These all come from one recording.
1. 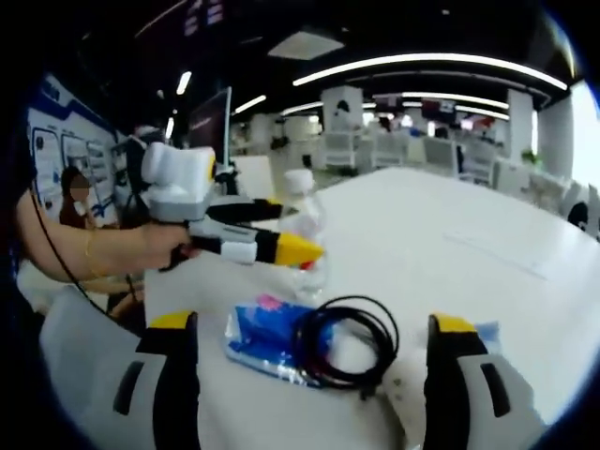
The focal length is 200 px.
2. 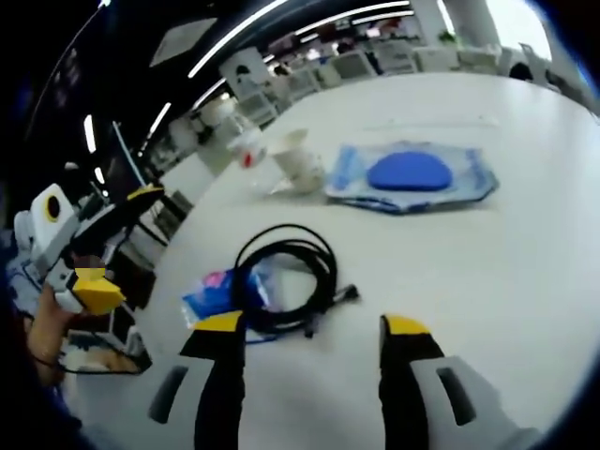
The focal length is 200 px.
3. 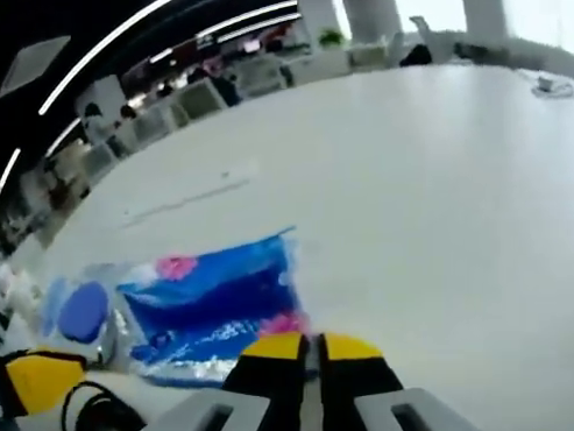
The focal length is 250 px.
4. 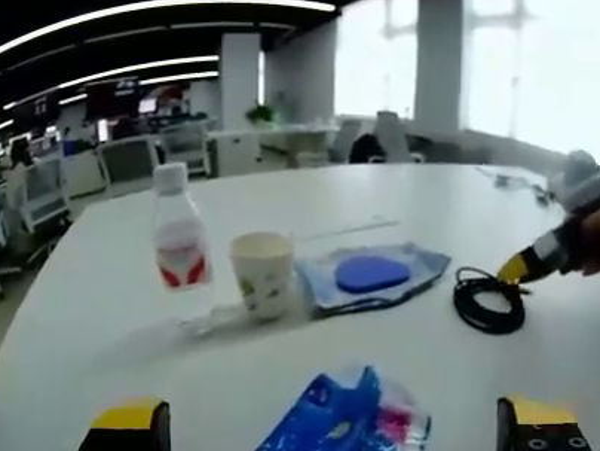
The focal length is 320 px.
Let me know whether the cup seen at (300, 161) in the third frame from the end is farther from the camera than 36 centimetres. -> No
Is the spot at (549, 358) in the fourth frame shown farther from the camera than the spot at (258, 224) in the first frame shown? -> No
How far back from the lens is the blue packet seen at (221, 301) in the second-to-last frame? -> 13.8 centimetres
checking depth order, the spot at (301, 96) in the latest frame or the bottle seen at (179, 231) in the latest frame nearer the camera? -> The bottle seen at (179, 231) in the latest frame
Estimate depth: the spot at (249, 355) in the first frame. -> 18.9 centimetres
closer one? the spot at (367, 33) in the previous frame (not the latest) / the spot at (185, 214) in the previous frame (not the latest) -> The spot at (185, 214) in the previous frame (not the latest)
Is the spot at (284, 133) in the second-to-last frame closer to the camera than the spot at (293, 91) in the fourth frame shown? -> Yes
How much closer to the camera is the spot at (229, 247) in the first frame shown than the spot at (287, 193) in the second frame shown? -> 14.9 centimetres
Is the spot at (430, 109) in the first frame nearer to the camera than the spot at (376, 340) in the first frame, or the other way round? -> The spot at (376, 340) in the first frame
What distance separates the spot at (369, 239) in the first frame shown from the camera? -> 39.8 centimetres
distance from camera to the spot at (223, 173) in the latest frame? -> 315.9 centimetres
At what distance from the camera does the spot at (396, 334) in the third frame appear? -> 10.7 centimetres
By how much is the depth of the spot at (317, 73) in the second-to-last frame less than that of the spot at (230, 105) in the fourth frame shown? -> 286.2 centimetres
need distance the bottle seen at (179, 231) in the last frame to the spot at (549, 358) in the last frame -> 41.0 centimetres
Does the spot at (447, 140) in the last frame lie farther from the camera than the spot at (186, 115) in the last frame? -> No
